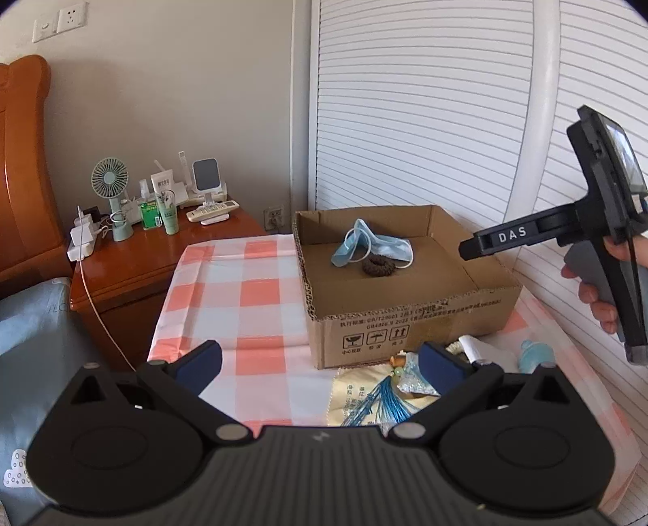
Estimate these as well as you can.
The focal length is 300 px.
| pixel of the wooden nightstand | 133,267 |
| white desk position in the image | No white desk in view. |
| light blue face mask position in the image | 374,245 |
